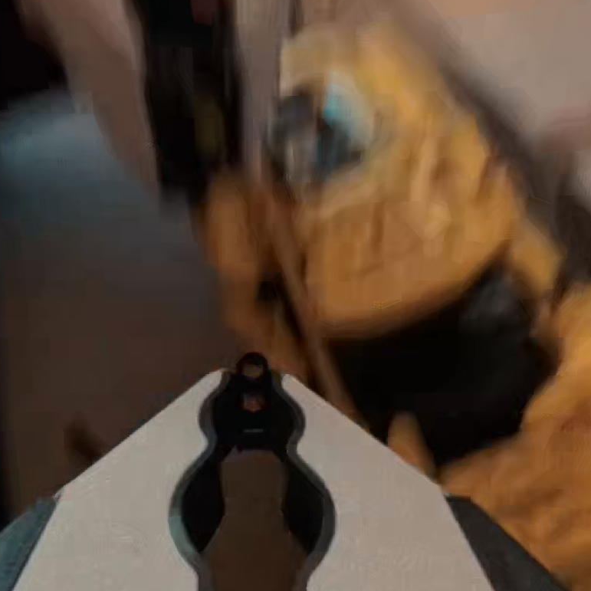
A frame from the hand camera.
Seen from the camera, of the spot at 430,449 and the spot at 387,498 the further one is the spot at 430,449.
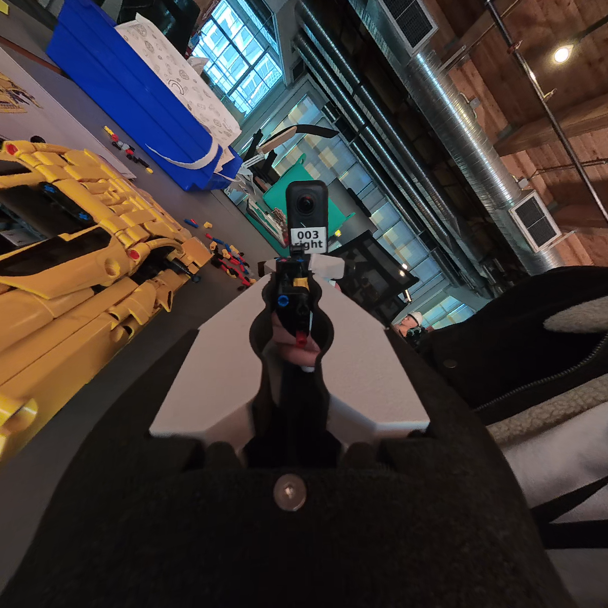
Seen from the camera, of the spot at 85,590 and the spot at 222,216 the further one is the spot at 222,216.
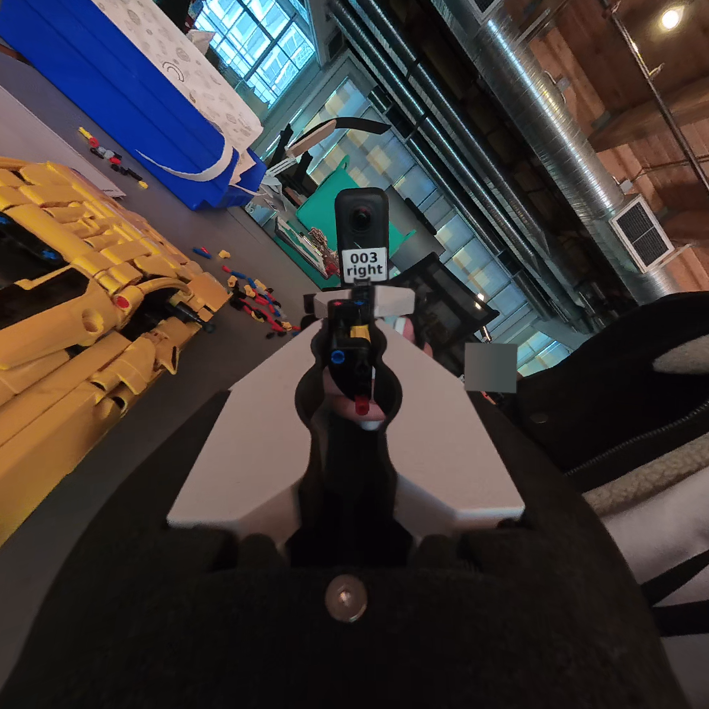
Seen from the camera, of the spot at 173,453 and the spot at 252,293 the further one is the spot at 252,293.
